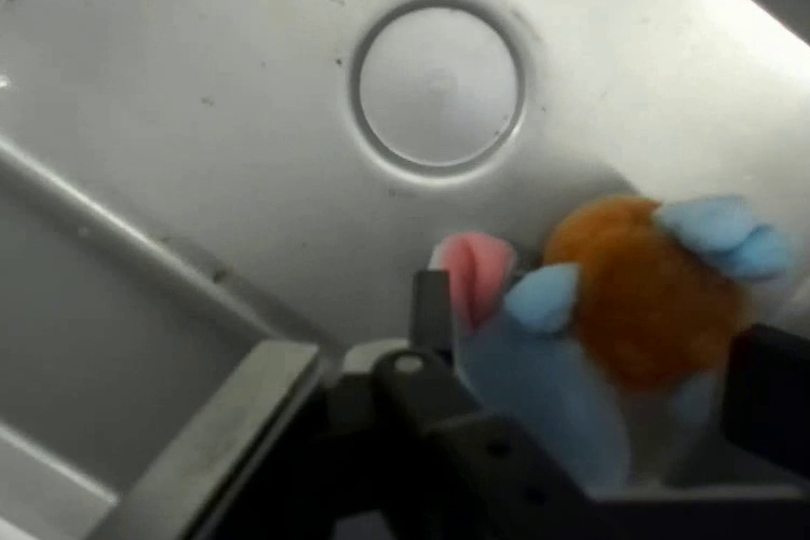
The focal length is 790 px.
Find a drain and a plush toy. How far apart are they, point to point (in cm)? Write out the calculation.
Drain: pixel (436, 73), depth ≈ 18.7 cm
Plush toy: pixel (613, 324), depth ≈ 15.8 cm
Difference in the image plane ≈ 6.6 cm
Depth difference = 18.7 − 15.8 = 2.9 cm
Distance = √(difference in the image plane² + depth difference²) = √(6.6² + 2.9²) = 7.2 cm
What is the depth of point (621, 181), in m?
0.192
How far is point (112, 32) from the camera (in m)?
0.182
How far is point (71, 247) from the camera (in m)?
0.184
